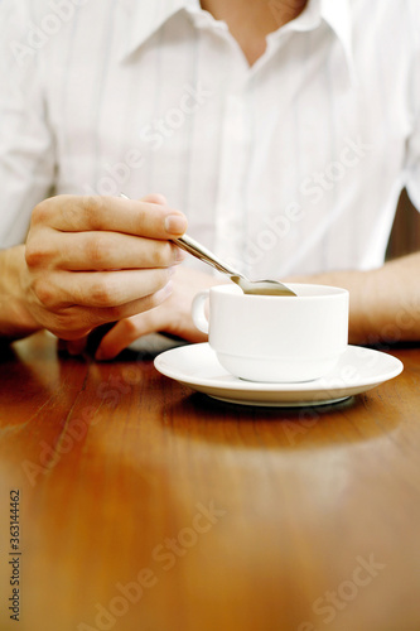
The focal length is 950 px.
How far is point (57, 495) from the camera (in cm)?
46.2
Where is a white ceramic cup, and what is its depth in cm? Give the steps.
Location: (275, 331)
Edges: (194, 323), (347, 335)
Size in the image = √((347 − 194)² + (335 − 323)²) = 153 px
Real size ≈ 9.0 cm
Depth = focal length × real size / size in the image = 950 × 9.0 / 153 = 55.9 cm
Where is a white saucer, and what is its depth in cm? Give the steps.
Location: (279, 394)
Edges: (155, 366), (395, 376)
Size in the image = √((395 − 155)² + (376 − 366)²) = 240 px
Real size ≈ 14.5 cm
Depth = focal length × real size / size in the image = 950 × 14.5 / 240 = 57.4 cm
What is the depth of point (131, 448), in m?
0.511
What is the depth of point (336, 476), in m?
0.473
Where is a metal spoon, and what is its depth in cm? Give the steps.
Location: (228, 270)
Edges: (121, 196), (295, 294)
Size in the image = √((295 − 121)² + (294 − 196)²) = 200 px
Real size ≈ 12.8 cm
Depth = focal length × real size / size in the image = 950 × 12.8 / 200 = 60.8 cm
